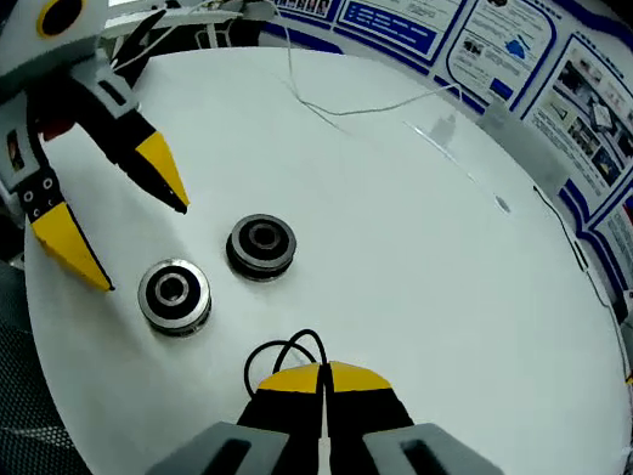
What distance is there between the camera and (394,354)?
0.157m

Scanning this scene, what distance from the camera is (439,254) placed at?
234mm

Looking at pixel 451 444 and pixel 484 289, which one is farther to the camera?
pixel 484 289

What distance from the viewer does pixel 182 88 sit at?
29.3 centimetres

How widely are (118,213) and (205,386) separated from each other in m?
0.140

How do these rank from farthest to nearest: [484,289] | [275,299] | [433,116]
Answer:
[433,116], [484,289], [275,299]

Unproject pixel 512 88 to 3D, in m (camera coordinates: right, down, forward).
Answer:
(1.468, -1.150, 1.268)

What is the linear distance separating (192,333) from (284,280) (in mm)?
70

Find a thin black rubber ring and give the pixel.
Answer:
(294,340)

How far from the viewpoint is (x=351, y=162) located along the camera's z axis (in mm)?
282

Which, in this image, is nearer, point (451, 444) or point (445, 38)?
point (451, 444)

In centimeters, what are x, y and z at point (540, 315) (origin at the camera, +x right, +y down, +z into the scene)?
(30.5, 10.6, 24.0)

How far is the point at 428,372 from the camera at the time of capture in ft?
0.506

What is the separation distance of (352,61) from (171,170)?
2.754 ft

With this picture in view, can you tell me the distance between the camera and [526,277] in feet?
0.909

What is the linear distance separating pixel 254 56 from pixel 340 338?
58.9 centimetres

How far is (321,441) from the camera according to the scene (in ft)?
0.357

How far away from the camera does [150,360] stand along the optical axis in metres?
0.108
